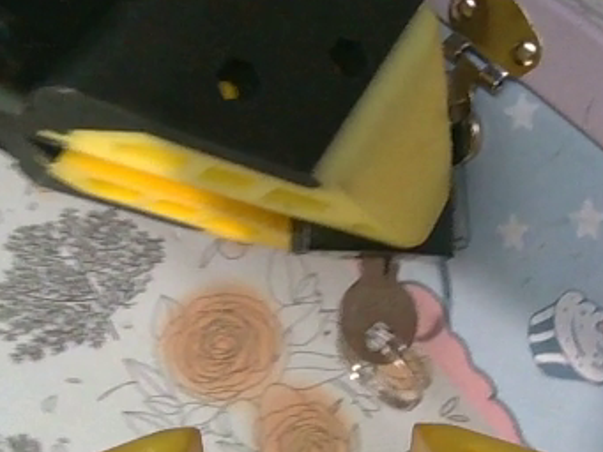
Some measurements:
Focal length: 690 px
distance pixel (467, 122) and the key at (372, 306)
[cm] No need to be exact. about 4 centimetres
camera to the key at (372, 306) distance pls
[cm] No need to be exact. about 14 centimetres
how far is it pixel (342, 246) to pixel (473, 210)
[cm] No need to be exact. about 3 centimetres
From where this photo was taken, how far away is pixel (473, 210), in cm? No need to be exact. about 14 centimetres
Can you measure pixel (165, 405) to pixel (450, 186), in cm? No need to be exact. about 12 centimetres
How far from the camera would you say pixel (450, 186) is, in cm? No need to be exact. about 14 centimetres
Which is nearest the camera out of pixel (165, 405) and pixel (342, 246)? pixel (342, 246)
